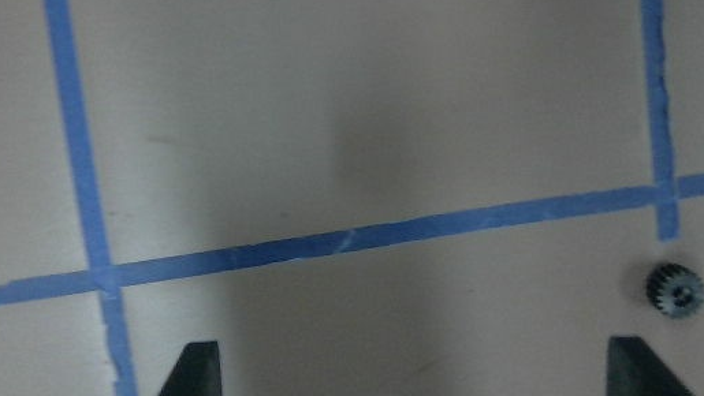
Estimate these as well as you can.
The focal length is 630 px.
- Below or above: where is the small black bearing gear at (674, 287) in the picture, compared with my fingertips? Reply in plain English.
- In the picture, the small black bearing gear at (674, 287) is above the fingertips.
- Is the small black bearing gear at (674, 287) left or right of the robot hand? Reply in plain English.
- That's right.
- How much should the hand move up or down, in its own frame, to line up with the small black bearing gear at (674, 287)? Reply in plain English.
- Shift 25 mm down.
